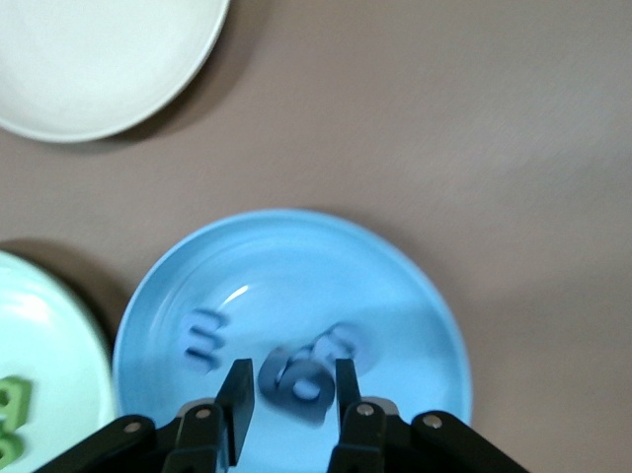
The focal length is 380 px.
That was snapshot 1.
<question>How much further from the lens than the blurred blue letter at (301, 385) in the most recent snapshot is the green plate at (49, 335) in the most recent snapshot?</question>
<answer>2.7 inches</answer>
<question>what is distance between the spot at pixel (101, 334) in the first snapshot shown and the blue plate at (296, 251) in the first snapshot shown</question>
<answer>5.2 inches</answer>
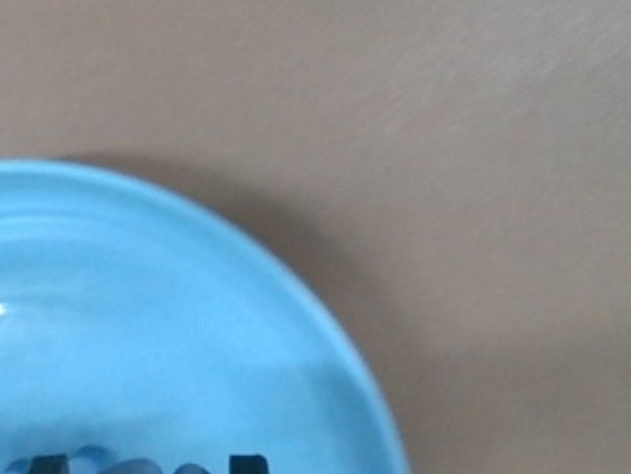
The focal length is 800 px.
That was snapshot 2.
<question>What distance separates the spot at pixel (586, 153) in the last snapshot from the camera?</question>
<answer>8.6 inches</answer>
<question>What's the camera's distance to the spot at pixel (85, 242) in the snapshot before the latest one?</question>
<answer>9.6 inches</answer>
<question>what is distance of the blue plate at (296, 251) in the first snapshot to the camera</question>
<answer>8.1 inches</answer>
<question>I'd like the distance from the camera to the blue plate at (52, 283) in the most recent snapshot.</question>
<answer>7.8 inches</answer>
